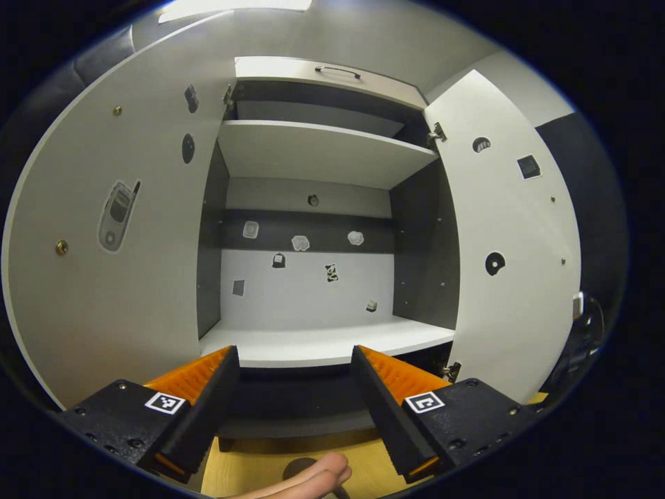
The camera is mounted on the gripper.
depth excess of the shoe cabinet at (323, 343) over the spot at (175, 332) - 20.0 centimetres
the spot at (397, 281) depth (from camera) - 62.6 centimetres
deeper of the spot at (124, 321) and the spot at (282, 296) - the spot at (282, 296)
